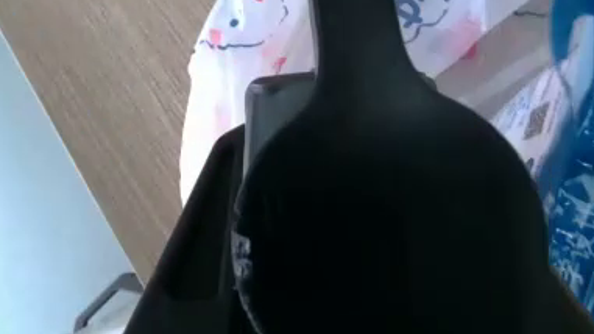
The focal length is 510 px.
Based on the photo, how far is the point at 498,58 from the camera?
0.859 feet

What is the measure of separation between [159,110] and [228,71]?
104mm

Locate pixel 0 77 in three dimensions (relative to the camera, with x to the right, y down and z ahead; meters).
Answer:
(-0.802, -0.244, 1.360)

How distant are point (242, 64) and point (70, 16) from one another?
7.70 inches

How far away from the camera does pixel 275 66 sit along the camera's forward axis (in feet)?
0.85

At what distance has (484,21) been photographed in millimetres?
259

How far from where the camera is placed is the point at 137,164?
0.32 meters

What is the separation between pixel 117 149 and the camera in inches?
12.76

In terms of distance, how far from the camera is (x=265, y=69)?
25.3cm

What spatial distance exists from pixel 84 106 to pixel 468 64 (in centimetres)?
24.3

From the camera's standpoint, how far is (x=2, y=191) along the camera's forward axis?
4.136ft

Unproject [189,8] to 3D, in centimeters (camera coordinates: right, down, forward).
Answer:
(-7.2, -10.7, 34.2)

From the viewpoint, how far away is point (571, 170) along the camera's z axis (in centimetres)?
11.8

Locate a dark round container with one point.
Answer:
(381, 250)

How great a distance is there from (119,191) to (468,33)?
0.726ft
